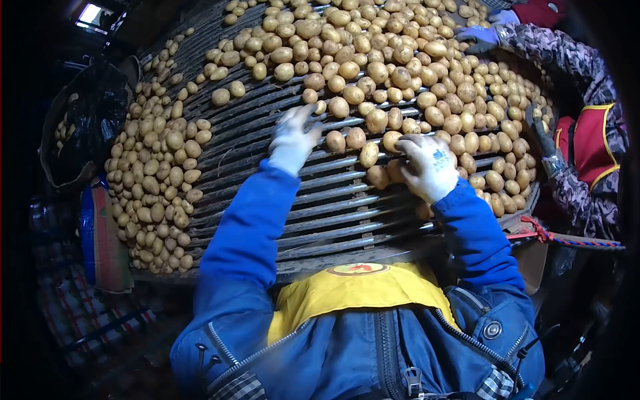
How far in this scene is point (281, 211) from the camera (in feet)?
1.105

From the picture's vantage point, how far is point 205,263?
11.03 inches

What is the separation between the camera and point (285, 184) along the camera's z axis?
1.098 feet

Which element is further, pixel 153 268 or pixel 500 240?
pixel 153 268

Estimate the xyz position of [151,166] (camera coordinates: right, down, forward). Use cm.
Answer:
(-53.2, -10.5, 46.5)

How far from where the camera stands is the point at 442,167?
0.277m

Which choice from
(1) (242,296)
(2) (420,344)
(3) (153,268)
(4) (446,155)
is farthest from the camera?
(3) (153,268)

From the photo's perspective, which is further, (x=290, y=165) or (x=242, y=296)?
(x=290, y=165)

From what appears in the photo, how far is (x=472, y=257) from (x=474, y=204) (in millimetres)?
83

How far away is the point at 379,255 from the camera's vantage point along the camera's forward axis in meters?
0.426

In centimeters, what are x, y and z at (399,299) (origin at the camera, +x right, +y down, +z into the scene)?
(6.9, 8.9, 15.9)

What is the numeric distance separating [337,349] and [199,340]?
13.4 cm

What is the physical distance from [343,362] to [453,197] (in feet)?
0.854

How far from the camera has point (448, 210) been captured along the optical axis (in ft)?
0.879

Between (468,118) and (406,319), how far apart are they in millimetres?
470

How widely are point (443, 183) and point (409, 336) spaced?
0.759 ft

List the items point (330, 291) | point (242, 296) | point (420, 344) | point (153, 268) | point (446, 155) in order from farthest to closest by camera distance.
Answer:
point (153, 268)
point (446, 155)
point (242, 296)
point (330, 291)
point (420, 344)

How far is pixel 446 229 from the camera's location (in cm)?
29.0

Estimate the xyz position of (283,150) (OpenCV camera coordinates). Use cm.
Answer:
(-6.7, -8.6, 34.7)

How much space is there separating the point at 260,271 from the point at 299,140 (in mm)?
231

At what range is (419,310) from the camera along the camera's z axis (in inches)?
6.13

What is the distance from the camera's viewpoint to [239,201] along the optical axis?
0.314 m
